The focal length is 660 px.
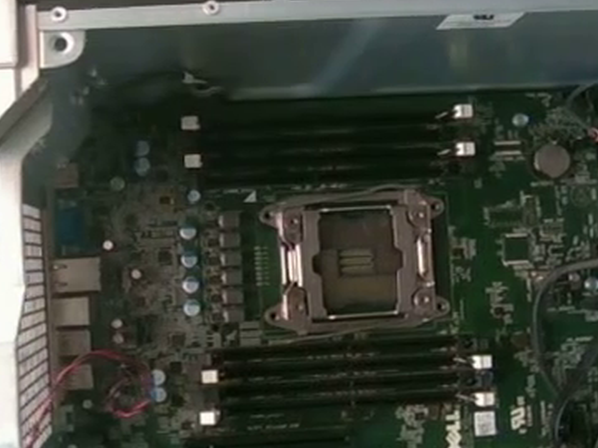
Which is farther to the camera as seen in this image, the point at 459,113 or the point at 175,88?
the point at 459,113

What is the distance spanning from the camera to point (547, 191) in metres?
0.391

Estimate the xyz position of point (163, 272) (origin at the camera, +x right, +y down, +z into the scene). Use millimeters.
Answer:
(-74, 27, 353)

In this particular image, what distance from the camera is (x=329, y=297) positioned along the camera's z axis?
36.4cm

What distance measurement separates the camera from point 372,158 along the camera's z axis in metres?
0.373

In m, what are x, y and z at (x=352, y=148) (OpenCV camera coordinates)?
(0.029, -0.042, 0.372)

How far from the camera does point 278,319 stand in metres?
0.360

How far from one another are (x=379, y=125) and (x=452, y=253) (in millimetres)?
82

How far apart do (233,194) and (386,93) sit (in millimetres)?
102

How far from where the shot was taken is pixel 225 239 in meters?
0.354

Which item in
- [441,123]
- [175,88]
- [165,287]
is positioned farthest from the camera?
[441,123]

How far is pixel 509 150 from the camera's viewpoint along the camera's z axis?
388mm

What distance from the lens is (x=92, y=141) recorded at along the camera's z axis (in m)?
0.351

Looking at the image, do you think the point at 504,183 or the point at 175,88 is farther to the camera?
the point at 504,183

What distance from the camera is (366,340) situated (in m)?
0.367

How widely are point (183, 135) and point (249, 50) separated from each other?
86mm

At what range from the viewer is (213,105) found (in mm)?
358

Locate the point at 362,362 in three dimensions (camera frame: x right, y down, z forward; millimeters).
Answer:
(35, 77, 366)

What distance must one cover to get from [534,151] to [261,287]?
0.172 meters

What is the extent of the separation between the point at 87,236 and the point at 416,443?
0.706ft

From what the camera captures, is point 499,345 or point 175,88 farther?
point 499,345

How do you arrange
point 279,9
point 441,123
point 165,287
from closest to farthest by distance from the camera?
point 279,9, point 165,287, point 441,123

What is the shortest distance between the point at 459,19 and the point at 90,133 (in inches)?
7.78
